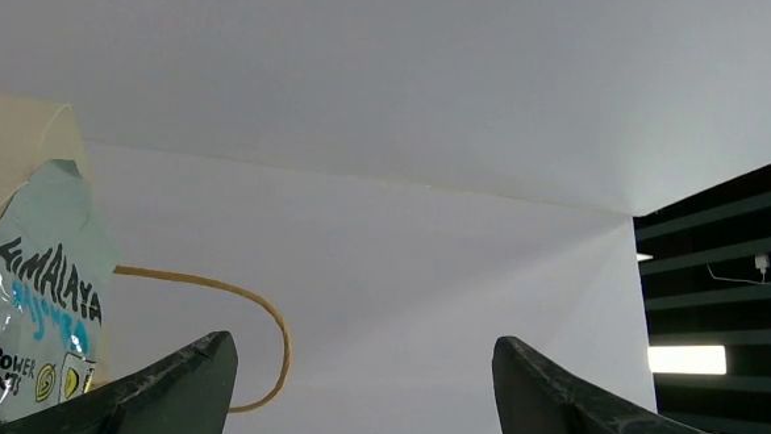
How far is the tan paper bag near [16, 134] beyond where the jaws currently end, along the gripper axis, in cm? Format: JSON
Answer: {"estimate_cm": 5.0}
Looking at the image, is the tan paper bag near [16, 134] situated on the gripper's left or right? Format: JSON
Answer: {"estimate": "left"}
